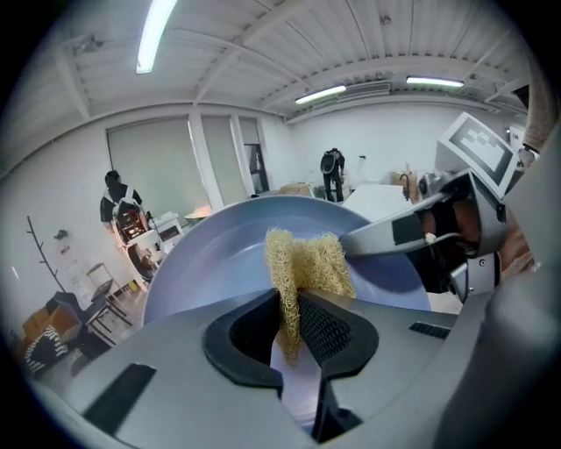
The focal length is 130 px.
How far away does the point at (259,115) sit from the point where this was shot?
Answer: Somewhere near 303.8 centimeters.
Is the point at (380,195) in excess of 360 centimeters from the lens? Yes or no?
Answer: no
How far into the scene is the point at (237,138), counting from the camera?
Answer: The point at (237,138) sits about 276.7 centimeters away.
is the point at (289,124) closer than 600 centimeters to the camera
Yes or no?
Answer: yes
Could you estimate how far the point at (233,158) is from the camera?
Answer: 288.5 centimeters, roughly.
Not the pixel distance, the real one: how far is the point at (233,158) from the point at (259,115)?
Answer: About 152.5 centimeters, straight-line.
